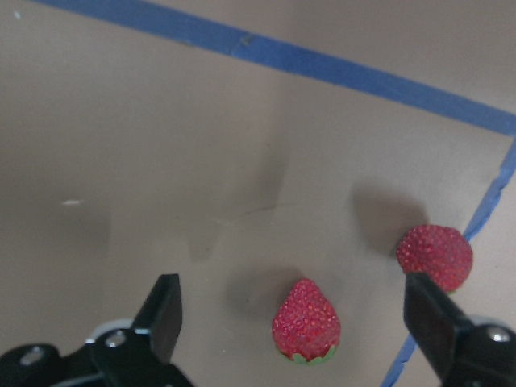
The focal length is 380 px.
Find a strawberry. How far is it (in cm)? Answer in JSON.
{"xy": [305, 322], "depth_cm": 16.8}
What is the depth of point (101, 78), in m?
0.131
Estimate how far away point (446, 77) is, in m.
0.157
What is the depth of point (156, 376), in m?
0.079
